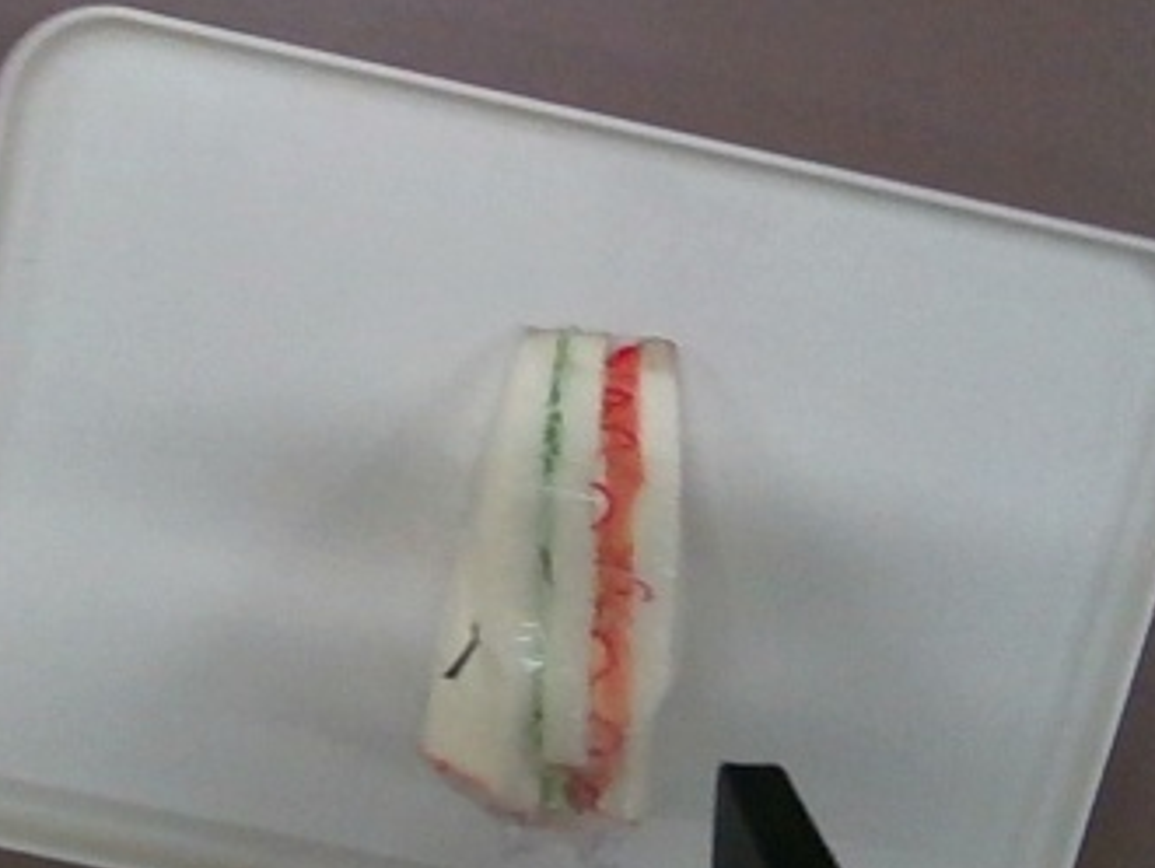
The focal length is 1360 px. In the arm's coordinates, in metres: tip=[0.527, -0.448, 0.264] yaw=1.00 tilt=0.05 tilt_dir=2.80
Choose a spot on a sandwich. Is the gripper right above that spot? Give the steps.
Sandwich: pixel (575, 575)
Where the gripper would land: (392, 421)
Gap right in the image: about 0.055 m
Gap up in the image: about -0.043 m
Image right, in the arm's axes = (cos(yaw), sin(yaw)) = (cos(1.00), sin(1.00)) = (0.540, 0.841)
Image up, in the arm's axes = (-sin(yaw), cos(yaw)) = (-0.841, 0.540)
Move = gap right * image right + gap up * image up = 0.055 * (0.540, 0.841) + (-0.043) * (-0.841, 0.540) = (0.066, 0.023) m
Goal = tip + move = (0.527, -0.448) + (0.066, 0.023) = (0.593, -0.425) m
Distance to move = sqrt(0.066^2 + 0.023^2) = 0.070 m
Lined up (within 0.02 m)? 0.070 >= 0.02, so no
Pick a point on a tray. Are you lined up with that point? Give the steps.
Tray: pixel (190, 362)
Where the gripper would land: (392, 421)
Gap right in the image: about -0.062 m
Gap up in the image: about 0.020 m
Image right, in the arm's axes = (cos(yaw), sin(yaw)) = (cos(1.00), sin(1.00)) = (0.540, 0.841)
Image up, in the arm's axes = (-sin(yaw), cos(yaw)) = (-0.841, 0.540)
Move = gap right * image right + gap up * image up = -0.062 * (0.540, 0.841) + 0.020 * (-0.841, 0.540) = (-0.050, -0.041) m
Goal = tip + move = (0.527, -0.448) + (-0.050, -0.041) = (0.477, -0.489) m
Distance to move = sqrt((-0.050)^2 + (-0.041)^2) = 0.065 m
Lined up (within 0.02 m)? 0.065 >= 0.02, so no
